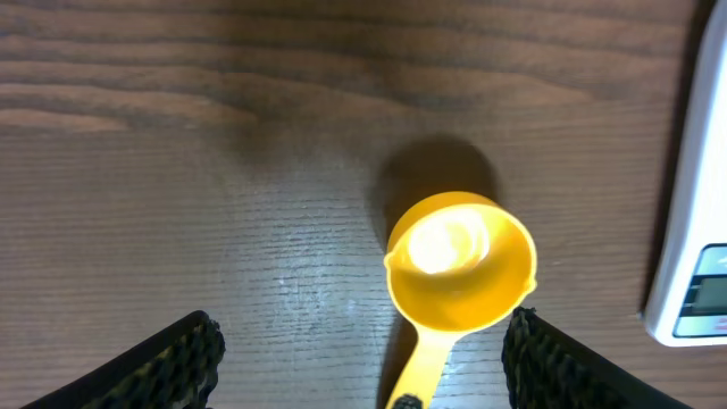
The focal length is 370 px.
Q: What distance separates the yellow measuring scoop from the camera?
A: 18.8 centimeters
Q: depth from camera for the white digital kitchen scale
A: 18.5 centimeters
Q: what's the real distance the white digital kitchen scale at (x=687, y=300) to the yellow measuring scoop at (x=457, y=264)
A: 11.8 centimeters
